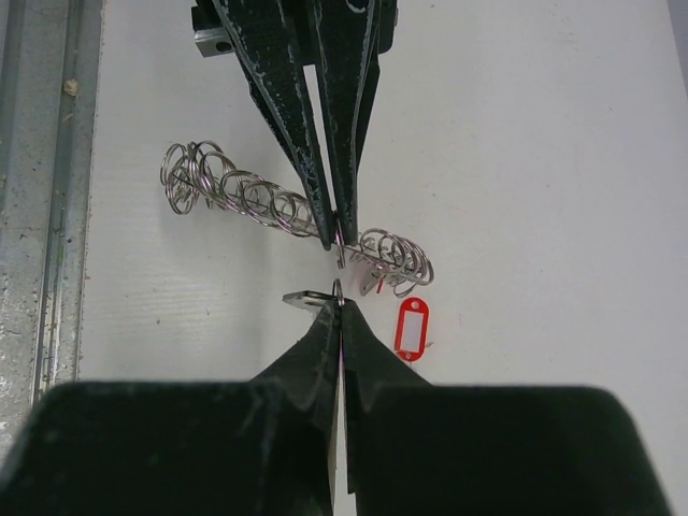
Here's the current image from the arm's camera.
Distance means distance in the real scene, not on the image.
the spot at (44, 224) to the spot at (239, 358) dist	13.8 cm
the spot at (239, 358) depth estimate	26.8 cm
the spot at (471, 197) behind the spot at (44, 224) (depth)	13.4 cm
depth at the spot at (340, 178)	13.6 cm
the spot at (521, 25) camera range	44.9 cm
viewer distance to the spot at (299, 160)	13.3 cm
